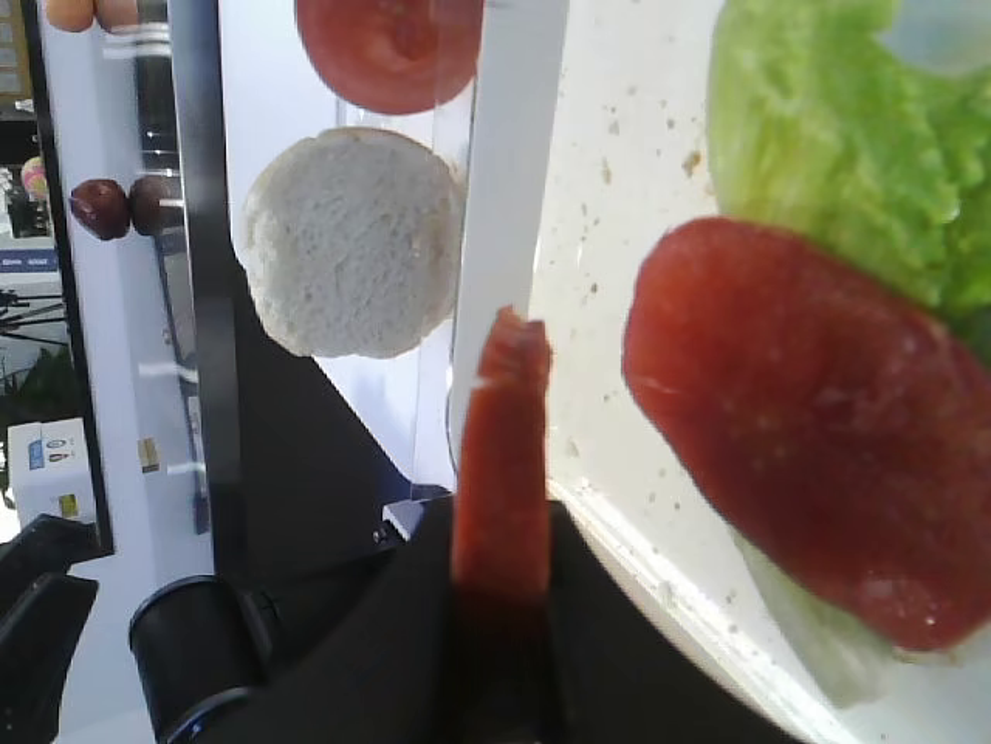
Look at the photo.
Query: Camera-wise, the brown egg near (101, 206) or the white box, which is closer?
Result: That would be the brown egg.
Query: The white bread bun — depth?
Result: Looks like 263 mm.
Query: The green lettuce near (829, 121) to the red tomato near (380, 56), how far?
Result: Approximately 166 mm.
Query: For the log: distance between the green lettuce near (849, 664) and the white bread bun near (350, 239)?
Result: My estimate is 194 mm.
